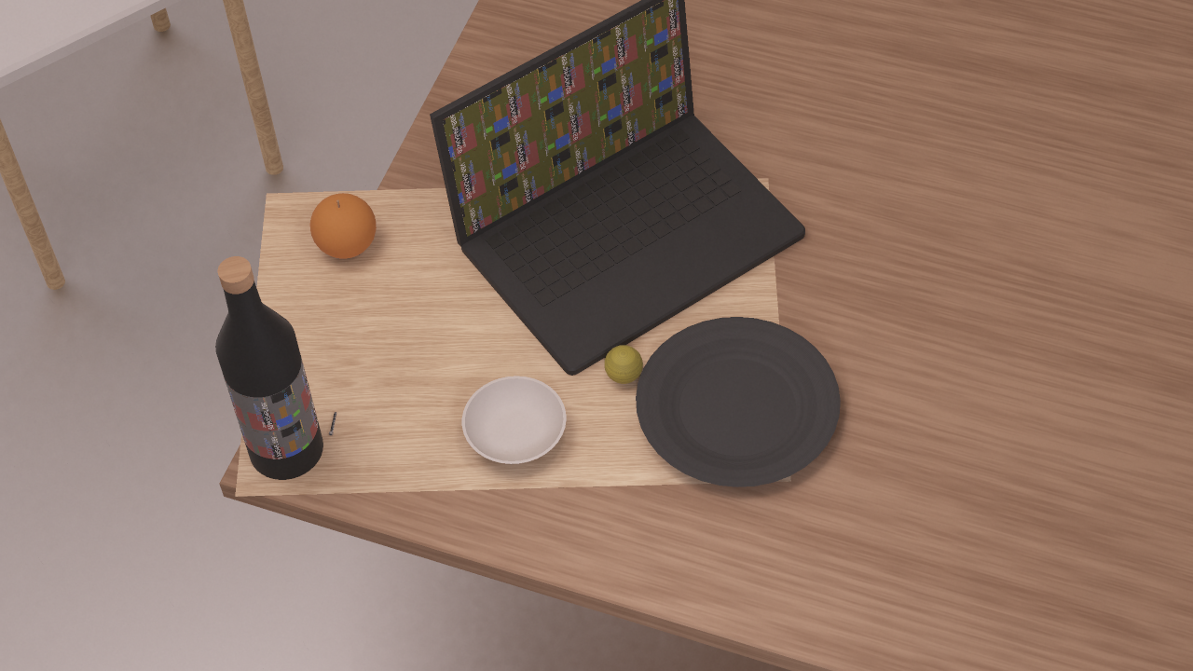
Of the bottle seen at (266, 379) and the laptop seen at (602, 187), the one with the larger depth is the laptop.
The distance between the lens and the plate seen at (737, 402) is 7ft.
Comparing how far pixel (113, 608) and the ball seen at (623, 364) are from the camera, the nearer is the ball seen at (623, 364).
As the crow flies, the laptop seen at (602, 187) to the plate seen at (737, 402) is 1ft.
The segment joining pixel (512, 182) and pixel (682, 427) has a length of 1ft.
The distance from the camera to pixel (682, 427) comes out to 7ft.
